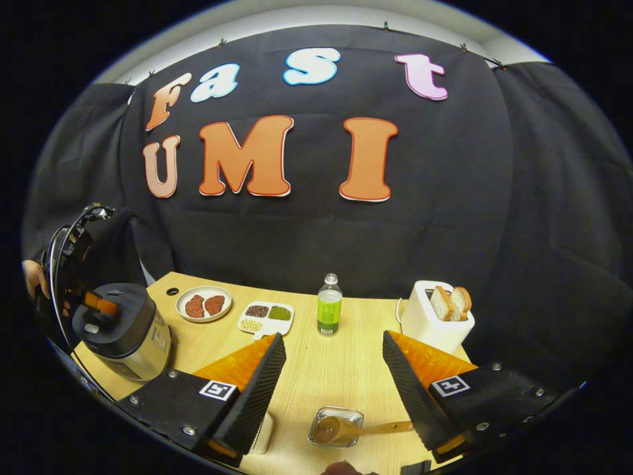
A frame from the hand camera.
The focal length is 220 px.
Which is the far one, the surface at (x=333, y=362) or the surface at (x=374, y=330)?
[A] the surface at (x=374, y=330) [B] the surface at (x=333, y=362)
A
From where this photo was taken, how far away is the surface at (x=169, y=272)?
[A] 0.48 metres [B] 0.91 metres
B
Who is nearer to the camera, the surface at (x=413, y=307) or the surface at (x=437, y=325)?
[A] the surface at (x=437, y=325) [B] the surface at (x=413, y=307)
A
